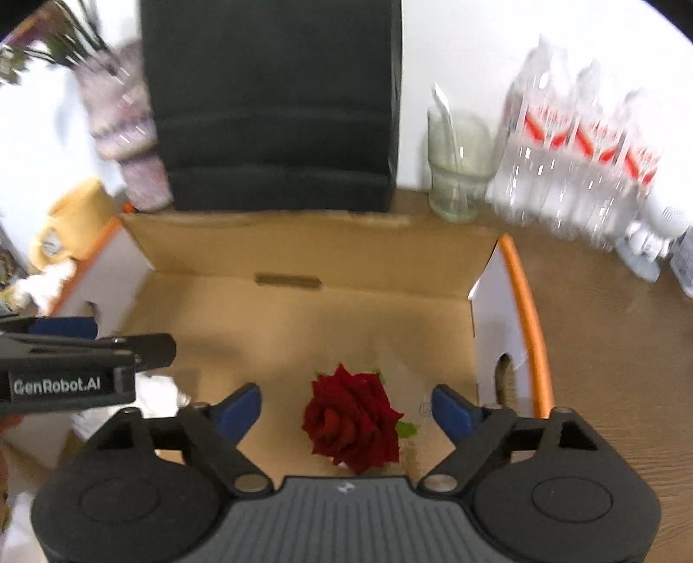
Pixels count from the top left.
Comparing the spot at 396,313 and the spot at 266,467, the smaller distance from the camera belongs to the spot at 266,467.
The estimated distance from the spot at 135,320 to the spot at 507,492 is 30.2 cm.
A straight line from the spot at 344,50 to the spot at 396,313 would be 21.3 cm long.
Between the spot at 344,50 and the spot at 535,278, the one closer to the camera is the spot at 344,50.
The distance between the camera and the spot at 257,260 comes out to 24.8 cm.
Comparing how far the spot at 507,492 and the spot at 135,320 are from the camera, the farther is the spot at 135,320.
